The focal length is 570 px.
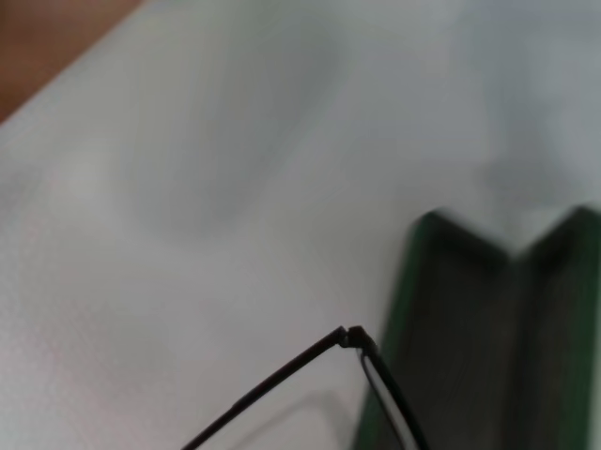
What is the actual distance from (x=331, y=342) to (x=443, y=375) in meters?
0.064

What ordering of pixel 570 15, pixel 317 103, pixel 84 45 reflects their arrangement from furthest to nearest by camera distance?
pixel 570 15 > pixel 317 103 > pixel 84 45

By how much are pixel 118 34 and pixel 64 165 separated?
0.281ft

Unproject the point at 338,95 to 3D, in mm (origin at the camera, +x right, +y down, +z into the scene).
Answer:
(20, -84, 362)

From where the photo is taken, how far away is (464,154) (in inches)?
15.37

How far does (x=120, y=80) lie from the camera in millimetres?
302

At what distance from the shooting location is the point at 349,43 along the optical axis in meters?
0.381

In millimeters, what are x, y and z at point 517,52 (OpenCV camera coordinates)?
(166, -138, 452)

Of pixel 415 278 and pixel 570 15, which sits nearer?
pixel 415 278

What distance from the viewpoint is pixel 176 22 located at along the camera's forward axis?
32.9 centimetres

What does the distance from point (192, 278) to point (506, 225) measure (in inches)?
8.59

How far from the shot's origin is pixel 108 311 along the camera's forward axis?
0.851 feet

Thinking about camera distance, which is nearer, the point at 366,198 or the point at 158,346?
the point at 158,346

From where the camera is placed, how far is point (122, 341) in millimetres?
257

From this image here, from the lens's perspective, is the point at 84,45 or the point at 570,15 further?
the point at 570,15

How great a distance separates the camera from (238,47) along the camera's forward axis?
342 mm

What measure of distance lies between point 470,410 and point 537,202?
168 mm

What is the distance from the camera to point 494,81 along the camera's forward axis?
429 mm

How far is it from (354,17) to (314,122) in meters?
0.095

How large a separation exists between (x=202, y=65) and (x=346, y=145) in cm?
9.8

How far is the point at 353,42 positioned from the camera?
15.07 inches

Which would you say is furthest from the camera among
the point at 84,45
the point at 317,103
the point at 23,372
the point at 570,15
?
the point at 570,15

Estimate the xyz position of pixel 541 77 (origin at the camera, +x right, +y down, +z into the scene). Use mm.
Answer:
(185, -119, 454)
